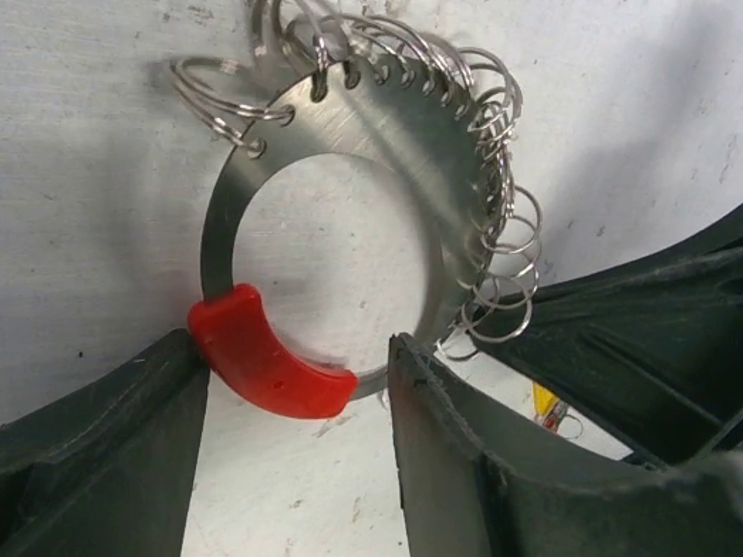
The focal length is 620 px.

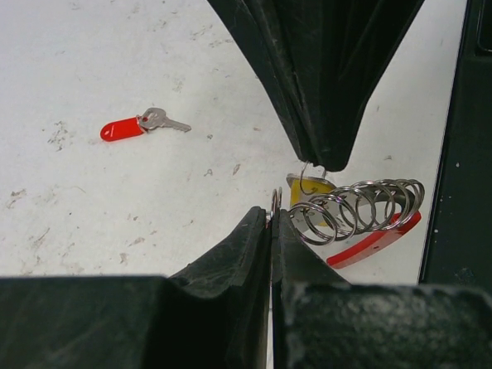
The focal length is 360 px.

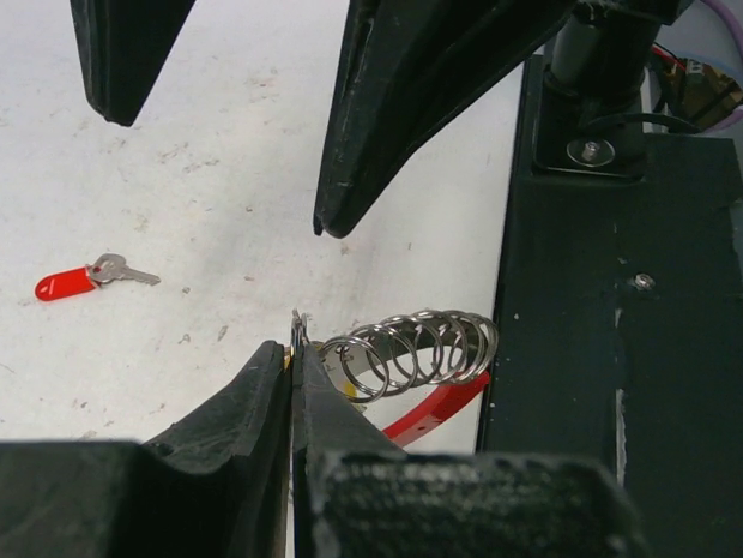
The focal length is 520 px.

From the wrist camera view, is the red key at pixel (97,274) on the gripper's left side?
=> Yes
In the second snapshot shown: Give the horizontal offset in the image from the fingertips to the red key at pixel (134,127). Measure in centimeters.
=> 13.8 cm left to line up with the red key at pixel (134,127).
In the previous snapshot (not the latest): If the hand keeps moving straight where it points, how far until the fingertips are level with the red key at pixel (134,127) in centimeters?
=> Approximately 16.7 cm.
